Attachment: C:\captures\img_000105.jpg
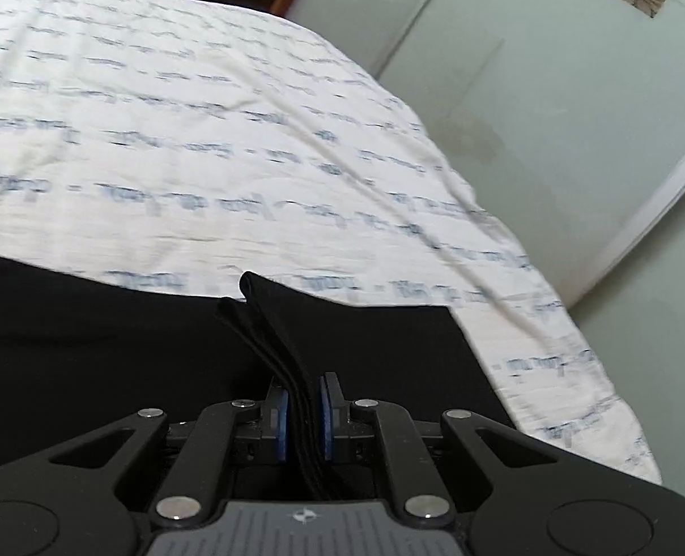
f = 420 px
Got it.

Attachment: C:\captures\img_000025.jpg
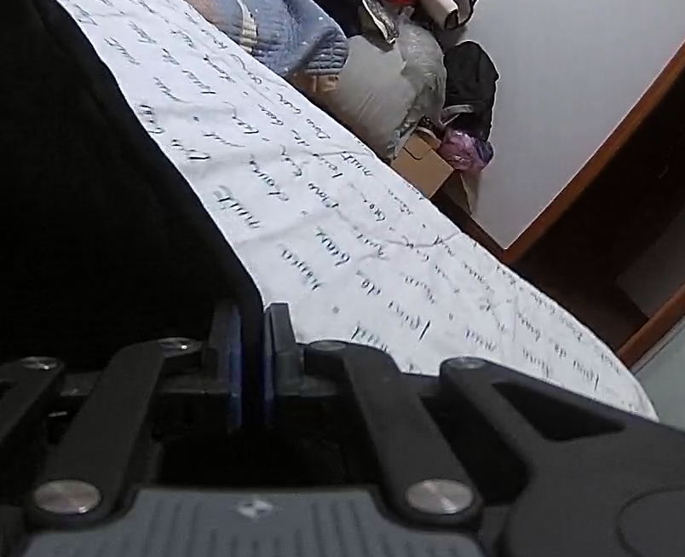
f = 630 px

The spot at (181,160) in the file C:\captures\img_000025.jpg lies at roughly 18.1 in from the camera.
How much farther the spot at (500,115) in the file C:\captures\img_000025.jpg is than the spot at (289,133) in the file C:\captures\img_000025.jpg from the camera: 80.3 in.
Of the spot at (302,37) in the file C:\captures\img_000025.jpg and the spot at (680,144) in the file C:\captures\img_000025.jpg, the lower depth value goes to the spot at (302,37) in the file C:\captures\img_000025.jpg.
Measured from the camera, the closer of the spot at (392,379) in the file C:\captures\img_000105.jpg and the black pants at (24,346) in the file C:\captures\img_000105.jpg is the black pants at (24,346) in the file C:\captures\img_000105.jpg.
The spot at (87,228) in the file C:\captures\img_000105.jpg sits 7.8 in from the camera.
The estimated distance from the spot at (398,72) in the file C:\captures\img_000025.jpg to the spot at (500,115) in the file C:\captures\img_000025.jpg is 26.5 in.
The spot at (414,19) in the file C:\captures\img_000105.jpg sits 37.1 in from the camera.
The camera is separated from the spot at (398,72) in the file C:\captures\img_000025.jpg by 88.2 in.
